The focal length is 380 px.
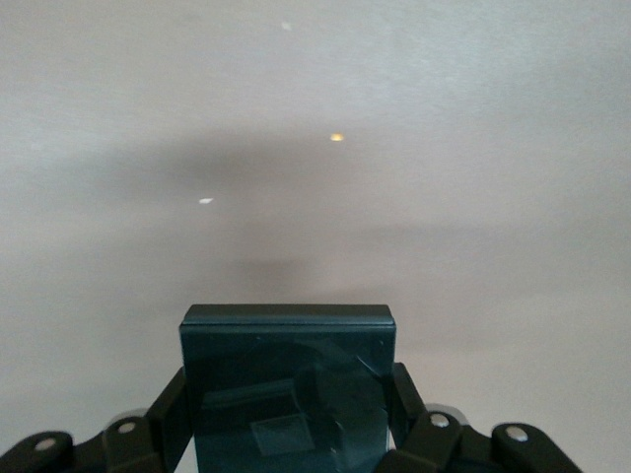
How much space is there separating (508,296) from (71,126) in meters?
0.270

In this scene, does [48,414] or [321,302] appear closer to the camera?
[321,302]

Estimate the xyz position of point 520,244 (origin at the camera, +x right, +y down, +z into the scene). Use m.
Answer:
(0.119, 0.004, 0.223)

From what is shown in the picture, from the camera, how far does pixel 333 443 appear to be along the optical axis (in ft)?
0.432

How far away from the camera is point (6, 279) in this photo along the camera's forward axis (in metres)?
0.235

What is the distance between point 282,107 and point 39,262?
17.5 cm

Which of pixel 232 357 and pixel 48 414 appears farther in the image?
pixel 48 414

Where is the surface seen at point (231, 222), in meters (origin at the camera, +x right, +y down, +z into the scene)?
(-0.050, -0.009, 0.221)

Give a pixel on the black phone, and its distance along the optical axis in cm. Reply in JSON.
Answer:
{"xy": [288, 374], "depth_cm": 12.5}

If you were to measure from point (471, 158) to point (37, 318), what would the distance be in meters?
0.283

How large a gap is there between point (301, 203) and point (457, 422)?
0.140m

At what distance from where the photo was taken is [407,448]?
0.304 feet

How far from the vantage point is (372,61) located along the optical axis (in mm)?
194

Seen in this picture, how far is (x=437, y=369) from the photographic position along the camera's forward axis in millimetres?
250

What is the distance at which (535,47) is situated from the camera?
19.0cm

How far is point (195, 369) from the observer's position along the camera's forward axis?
12.4cm

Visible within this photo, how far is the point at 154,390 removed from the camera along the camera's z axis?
259mm

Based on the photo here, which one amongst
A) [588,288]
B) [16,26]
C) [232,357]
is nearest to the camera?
[232,357]
